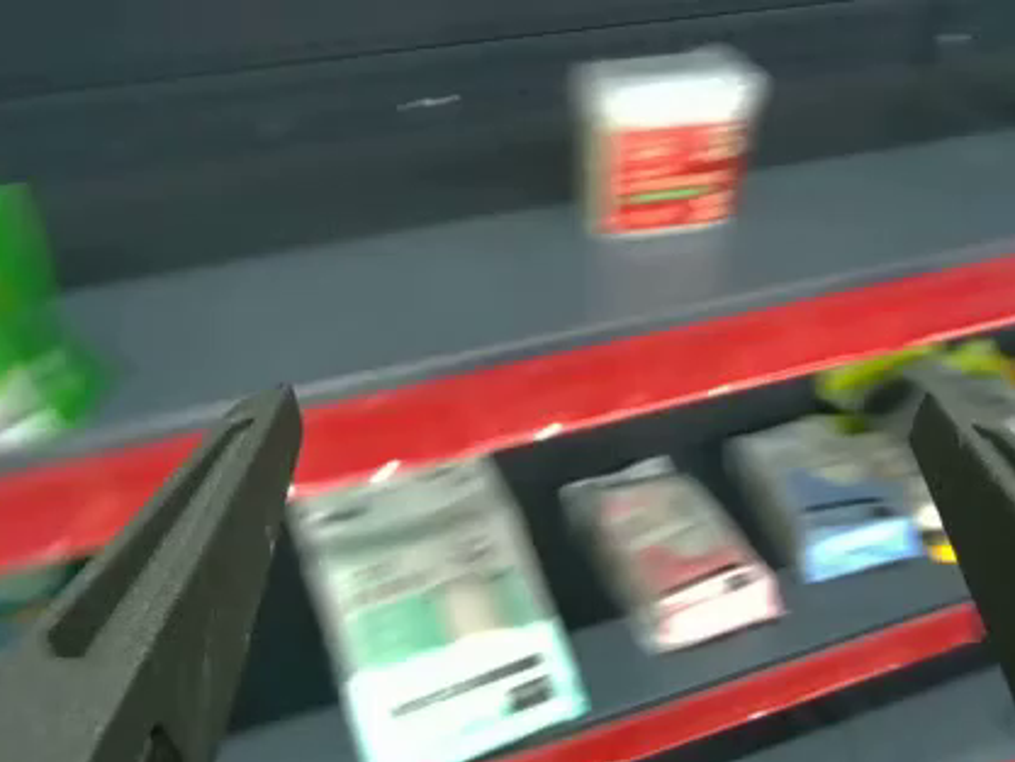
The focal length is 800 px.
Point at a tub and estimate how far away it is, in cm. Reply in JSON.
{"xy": [663, 139], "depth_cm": 42.9}
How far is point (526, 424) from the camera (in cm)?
39.9
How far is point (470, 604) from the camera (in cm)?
68.2
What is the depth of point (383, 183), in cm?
54.4
